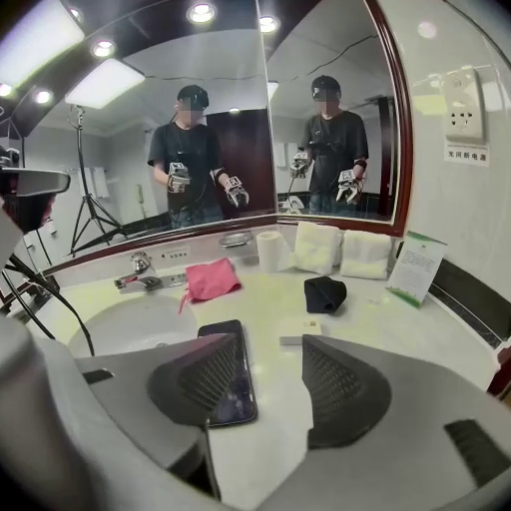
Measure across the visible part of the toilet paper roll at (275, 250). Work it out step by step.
Real size ≈ 8.1 cm
Edges: (259, 253), (289, 249)
Size in pixels = √((289 − 259)² + (253 − 249)²) = 30 px
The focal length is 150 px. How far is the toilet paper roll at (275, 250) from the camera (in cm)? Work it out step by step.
Depth = focal length × real size ÷ size in pixels = 150 × 8.1 ÷ 30 = 40.5 cm
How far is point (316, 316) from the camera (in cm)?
27.2
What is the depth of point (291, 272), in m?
0.415
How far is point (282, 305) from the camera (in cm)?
30.8
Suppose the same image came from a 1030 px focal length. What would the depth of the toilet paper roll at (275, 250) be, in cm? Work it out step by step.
Depth = focal length × real size ÷ size in pixels = 1030 × 8.1 ÷ 30 = 278.1 cm
